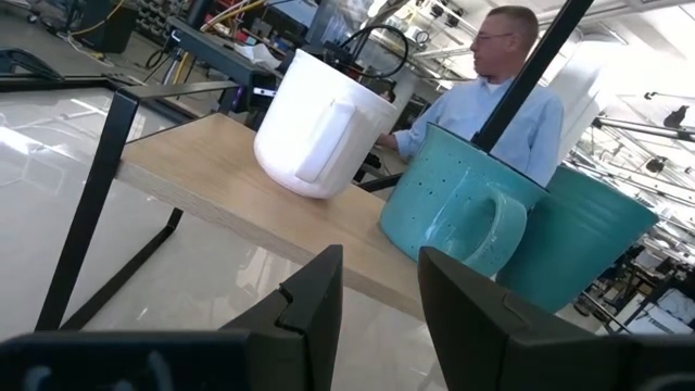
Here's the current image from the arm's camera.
Input: Where along the depth axis is point (88, 96), counting from the camera, in metres?
Output: 0.586m
Input: Is point (540, 203) nearer the camera than point (217, 260), or is it the reverse?
Output: point (540, 203)
Input: Point (152, 201) vs point (675, 68): is the first one nearer the camera? Write 1 for yes and 0 for no.
Output: 1
Input: Between point (462, 303) and point (30, 118), how much farther out is the latter, in metres?
Output: 0.367m
Input: Now find how far point (462, 303) is from point (88, 96). (in metres)
Output: 0.718m
